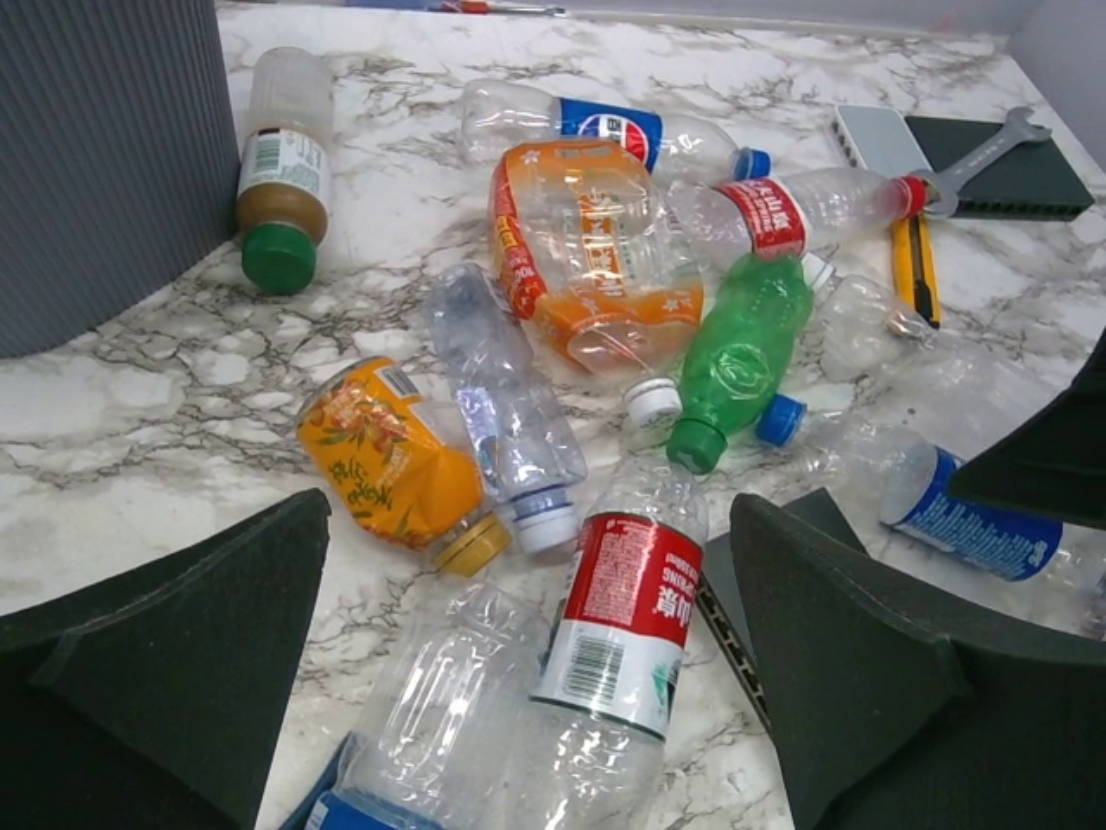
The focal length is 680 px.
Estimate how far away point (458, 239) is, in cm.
46.3
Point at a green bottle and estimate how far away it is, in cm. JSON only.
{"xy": [738, 355], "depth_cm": 39.4}
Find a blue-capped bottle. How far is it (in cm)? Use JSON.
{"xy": [685, 147], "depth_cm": 48.6}
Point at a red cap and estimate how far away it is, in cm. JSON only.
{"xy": [911, 185], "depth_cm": 52.2}
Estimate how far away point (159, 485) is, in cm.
34.7
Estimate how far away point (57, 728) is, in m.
0.069
